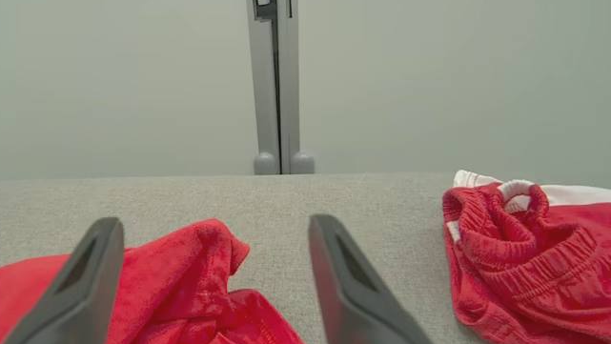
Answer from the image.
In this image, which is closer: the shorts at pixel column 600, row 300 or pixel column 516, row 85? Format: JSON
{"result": "shorts at pixel column 600, row 300"}
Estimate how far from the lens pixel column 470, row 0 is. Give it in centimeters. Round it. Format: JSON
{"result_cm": 74}
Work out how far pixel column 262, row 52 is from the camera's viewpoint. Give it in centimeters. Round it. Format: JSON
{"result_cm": 78}
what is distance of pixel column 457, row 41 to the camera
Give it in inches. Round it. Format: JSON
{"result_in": 30}
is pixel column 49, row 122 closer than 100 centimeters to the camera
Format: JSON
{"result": true}
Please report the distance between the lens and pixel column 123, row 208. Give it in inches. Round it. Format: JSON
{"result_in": 17}
